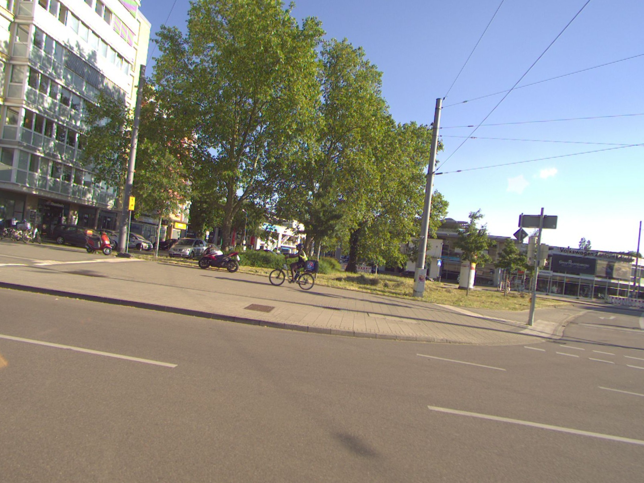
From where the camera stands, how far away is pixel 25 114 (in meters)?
28.1

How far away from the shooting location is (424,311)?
49.7 ft

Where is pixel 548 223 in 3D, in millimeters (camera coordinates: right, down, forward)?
(8943, -683, 16004)

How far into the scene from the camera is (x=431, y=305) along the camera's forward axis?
57.5 feet

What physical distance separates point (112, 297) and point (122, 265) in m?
8.72

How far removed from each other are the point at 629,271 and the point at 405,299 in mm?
62010

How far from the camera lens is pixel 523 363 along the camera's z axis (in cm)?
798

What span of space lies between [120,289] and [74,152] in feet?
88.4

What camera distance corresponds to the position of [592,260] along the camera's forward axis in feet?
202

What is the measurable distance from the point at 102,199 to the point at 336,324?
109ft

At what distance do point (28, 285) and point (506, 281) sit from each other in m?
65.6

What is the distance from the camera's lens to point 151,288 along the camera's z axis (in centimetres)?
1126

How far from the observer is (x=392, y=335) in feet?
28.7

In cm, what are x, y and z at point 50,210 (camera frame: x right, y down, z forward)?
(-2262, -248, 3253)

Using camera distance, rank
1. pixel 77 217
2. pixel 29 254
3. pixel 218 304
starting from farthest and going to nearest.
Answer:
pixel 77 217 > pixel 29 254 > pixel 218 304

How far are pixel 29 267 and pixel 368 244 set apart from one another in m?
34.9

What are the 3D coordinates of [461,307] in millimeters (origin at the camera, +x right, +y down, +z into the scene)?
(6539, 2969, 18732)

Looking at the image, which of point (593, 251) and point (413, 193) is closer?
point (413, 193)

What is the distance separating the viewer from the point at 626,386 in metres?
7.04

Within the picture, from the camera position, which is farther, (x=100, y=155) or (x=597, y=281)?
(x=597, y=281)

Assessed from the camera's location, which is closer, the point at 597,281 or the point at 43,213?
the point at 43,213

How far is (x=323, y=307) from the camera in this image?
12.7 metres

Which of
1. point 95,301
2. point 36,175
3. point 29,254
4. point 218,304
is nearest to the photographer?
point 95,301
